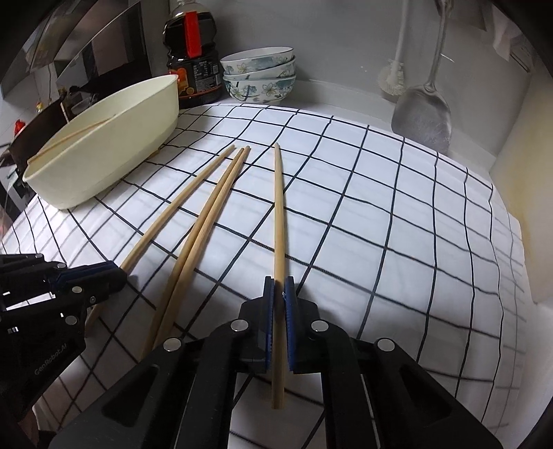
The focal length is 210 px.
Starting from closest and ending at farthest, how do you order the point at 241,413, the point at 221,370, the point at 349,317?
the point at 221,370
the point at 241,413
the point at 349,317

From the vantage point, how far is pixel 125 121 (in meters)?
0.149

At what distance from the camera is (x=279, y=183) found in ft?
0.603

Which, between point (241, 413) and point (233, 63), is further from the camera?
point (233, 63)

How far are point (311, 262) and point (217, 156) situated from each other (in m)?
0.155

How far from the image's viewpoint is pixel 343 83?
11.37 inches

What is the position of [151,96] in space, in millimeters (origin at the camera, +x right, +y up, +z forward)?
(-135, 149, 161)

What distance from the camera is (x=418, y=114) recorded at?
199mm

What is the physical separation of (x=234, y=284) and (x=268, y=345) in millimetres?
69

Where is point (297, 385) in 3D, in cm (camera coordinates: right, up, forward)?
(1.1, -8.2, 9.6)

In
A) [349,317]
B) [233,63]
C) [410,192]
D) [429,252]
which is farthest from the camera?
[233,63]

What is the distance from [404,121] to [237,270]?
27.2 cm

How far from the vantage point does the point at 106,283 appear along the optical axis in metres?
0.103

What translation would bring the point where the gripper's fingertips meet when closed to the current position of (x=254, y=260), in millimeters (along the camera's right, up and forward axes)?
(-16, 20, 13)

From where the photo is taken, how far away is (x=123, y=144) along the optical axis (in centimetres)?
16.5

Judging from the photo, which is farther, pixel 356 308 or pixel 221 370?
pixel 356 308

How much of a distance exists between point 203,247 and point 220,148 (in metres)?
0.134

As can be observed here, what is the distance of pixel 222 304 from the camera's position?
123 mm

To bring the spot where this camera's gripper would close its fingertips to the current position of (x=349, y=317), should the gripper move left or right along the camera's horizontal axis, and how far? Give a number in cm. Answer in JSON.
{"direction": "right", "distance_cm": 4.3}

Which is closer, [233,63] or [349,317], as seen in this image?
[349,317]

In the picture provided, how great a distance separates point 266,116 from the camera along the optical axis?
0.247 m

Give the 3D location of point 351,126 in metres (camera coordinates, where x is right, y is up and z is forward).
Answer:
(0.090, 0.134, 0.223)

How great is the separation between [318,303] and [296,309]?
1.73 inches

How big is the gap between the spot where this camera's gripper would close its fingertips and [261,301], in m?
0.038

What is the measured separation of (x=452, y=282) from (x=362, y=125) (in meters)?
0.202

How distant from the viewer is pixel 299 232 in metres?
0.155

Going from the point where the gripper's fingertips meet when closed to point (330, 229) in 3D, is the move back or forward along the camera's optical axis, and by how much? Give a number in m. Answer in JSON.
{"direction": "forward", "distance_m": 0.028}
